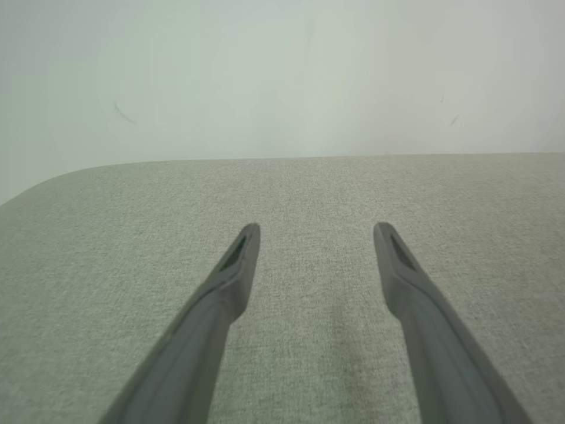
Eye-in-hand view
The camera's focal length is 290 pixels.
### What's the depth to the point at (541, 54) (centimeters)? Digits only.
41.1

### which is deeper the point at (10, 179) or the point at (498, 258)
point at (10, 179)

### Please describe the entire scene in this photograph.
Two dark grey gripper fingers extend into the view from the lower edge, over a plain greyish-green surface with a fine, speckled texture. Behind the surface is a pale wall with a few faint marks. No objects are resting on the surface in view.

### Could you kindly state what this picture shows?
The picture shows the two fingers of an open gripper above an empty, greyish-green textured surface with a pale wall behind it.

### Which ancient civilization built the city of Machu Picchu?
Machu Picchu was built by the Inca civilization.

### Depth-wise, the point at (494, 274) or the point at (85, 180): which comes first?
point at (494, 274)

### The pale wall near (313, 77) closer than the point at (169, 152)?
Yes.

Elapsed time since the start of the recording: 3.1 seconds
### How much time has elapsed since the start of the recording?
The elapsed time is 3.1 seconds.

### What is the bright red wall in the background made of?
The wall is pale, not bright red.

